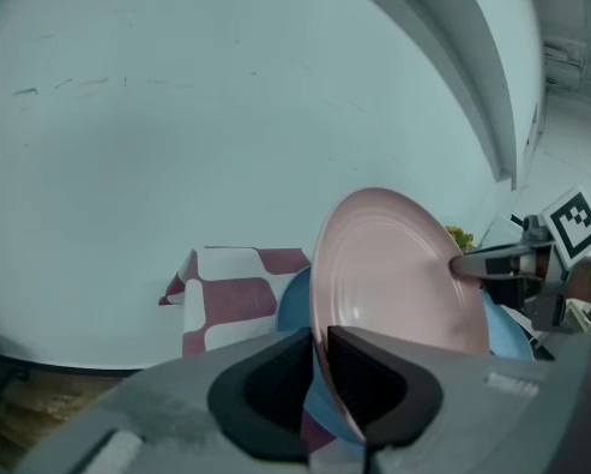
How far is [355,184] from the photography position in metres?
0.48

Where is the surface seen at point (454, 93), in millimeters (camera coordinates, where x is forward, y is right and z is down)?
(414, 588, -550)

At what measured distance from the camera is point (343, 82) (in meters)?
0.31

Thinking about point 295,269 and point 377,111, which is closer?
point 295,269

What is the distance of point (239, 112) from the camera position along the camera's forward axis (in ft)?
0.94

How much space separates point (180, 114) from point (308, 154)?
265 mm

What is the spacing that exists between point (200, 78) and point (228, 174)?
182mm

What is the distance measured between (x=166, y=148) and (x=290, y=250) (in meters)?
0.29

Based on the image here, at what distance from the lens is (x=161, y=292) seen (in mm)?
403

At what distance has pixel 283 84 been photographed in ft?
0.93

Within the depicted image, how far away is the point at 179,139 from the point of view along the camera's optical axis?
27.2cm

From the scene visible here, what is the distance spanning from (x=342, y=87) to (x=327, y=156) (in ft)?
0.54

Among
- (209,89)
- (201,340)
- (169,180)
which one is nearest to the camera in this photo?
(201,340)

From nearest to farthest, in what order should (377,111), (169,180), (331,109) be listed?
1. (169,180)
2. (331,109)
3. (377,111)

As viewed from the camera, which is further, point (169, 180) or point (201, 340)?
point (169, 180)

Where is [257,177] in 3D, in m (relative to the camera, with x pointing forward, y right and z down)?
(0.366, -0.081, -0.125)

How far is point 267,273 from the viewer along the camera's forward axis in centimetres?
26.2

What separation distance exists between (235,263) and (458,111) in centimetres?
94.4

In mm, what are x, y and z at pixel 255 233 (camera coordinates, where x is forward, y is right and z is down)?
(435, -96, -8)

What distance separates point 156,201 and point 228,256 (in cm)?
19.8

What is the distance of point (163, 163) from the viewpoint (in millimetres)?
281

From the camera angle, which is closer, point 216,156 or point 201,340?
point 201,340

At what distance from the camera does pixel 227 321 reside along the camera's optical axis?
0.592 ft
